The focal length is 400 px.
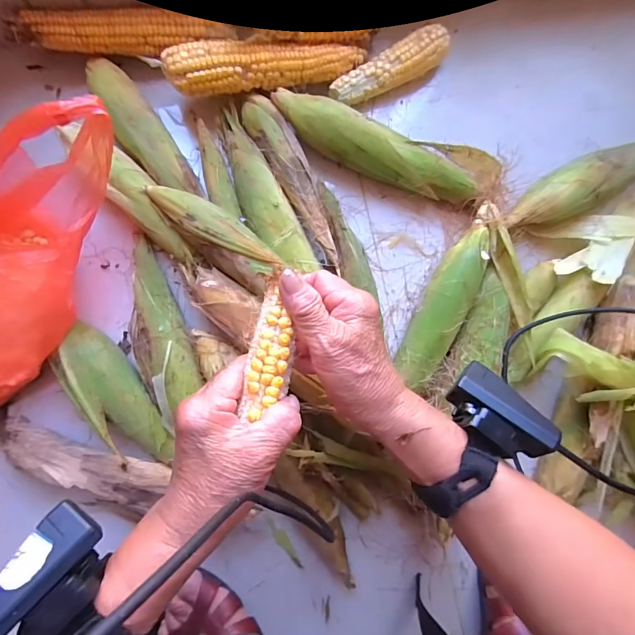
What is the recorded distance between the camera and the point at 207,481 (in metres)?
0.228

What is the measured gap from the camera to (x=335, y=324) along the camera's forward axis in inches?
10.08

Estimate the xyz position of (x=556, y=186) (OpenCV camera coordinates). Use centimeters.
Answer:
(26.7, -14.6, 44.4)

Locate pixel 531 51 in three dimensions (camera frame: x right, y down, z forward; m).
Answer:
(0.269, -0.334, 0.499)

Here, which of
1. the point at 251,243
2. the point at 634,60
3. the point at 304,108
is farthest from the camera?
the point at 634,60

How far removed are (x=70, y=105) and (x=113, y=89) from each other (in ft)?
0.387

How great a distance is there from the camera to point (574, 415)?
1.451ft

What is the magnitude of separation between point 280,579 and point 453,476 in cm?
28.8

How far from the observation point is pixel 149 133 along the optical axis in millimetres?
390

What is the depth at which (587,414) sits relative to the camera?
42.4cm

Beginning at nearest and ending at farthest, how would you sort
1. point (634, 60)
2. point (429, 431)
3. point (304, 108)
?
1. point (429, 431)
2. point (304, 108)
3. point (634, 60)

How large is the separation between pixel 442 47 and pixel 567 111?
0.187 meters

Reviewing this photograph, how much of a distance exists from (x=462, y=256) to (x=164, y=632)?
485mm

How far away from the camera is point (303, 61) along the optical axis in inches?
16.43

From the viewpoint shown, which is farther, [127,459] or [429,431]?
[127,459]

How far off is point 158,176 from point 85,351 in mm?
184

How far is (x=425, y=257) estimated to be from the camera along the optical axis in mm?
473

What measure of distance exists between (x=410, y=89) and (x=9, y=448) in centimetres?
57.9

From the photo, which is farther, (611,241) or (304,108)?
(611,241)

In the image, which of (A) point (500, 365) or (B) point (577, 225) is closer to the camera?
(A) point (500, 365)

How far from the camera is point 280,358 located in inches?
10.43

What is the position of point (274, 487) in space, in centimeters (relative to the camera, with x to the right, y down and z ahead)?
(-4.4, 17.5, 40.8)

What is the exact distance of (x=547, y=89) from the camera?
19.59 inches
